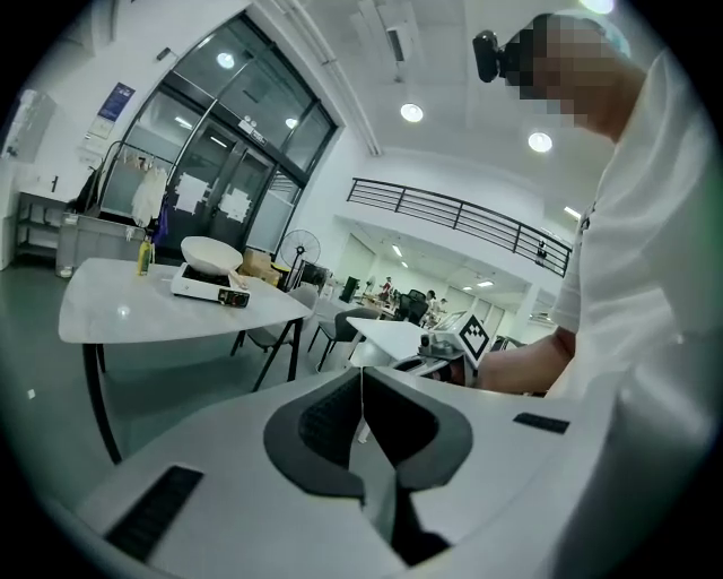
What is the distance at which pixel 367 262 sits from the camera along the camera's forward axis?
723.9cm

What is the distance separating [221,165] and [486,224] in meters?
5.402

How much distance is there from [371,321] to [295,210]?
11.581ft

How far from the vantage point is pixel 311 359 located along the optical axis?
1.805m

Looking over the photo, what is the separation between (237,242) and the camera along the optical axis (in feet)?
9.425

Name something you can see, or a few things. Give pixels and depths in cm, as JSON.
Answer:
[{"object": "pan", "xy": [210, 251], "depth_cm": 70.3}]

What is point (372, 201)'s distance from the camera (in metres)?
4.379

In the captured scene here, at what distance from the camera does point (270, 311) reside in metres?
0.805

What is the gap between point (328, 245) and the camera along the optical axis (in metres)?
4.951

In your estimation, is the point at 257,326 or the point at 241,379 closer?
the point at 257,326

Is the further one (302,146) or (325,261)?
(325,261)

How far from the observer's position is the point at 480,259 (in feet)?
11.063

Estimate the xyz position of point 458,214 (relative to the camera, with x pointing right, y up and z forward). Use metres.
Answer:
(2.340, 1.757, 3.538)

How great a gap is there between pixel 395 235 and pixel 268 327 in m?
4.064

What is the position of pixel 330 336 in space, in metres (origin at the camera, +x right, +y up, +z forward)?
(-0.277, -0.461, 1.579)

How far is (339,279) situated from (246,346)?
4.901 metres

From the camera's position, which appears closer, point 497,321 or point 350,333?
point 350,333

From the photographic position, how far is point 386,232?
454.1cm
